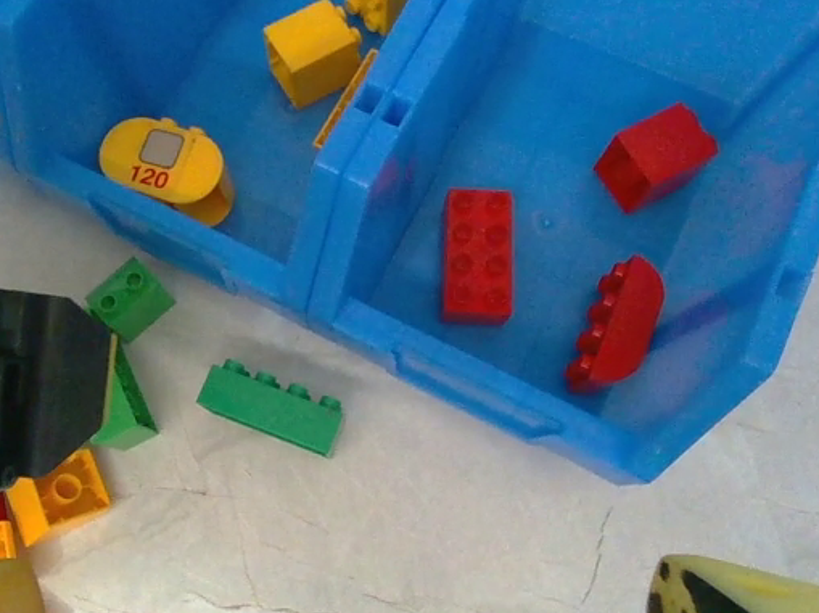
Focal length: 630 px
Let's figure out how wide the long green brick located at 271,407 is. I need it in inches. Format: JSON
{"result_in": 0.9}

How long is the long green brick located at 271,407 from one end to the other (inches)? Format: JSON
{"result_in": 2.5}

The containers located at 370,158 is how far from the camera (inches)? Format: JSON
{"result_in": 8.6}

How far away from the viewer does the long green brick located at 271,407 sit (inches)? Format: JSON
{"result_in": 11.0}

